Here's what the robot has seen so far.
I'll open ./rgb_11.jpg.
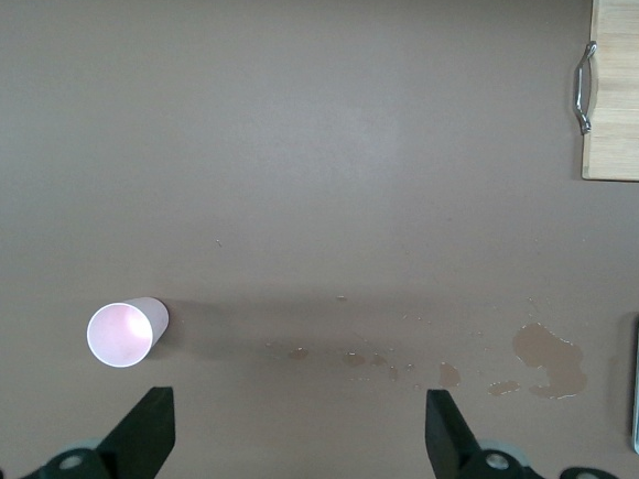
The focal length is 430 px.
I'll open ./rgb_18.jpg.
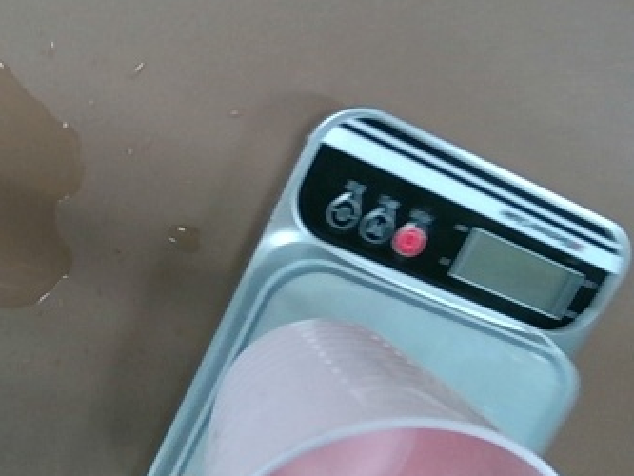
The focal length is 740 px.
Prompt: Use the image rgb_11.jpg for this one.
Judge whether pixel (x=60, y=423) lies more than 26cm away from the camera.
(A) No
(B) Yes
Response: (B)

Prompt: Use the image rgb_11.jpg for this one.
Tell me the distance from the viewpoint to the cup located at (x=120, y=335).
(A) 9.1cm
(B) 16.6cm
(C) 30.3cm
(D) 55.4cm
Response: (D)

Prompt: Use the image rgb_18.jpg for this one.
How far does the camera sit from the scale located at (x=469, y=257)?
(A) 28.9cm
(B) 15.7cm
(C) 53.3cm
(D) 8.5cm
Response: (A)

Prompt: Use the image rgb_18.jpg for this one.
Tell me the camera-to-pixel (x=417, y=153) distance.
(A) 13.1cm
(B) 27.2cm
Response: (B)

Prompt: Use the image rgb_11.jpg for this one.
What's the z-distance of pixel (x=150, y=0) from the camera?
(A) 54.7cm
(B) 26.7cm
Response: (A)

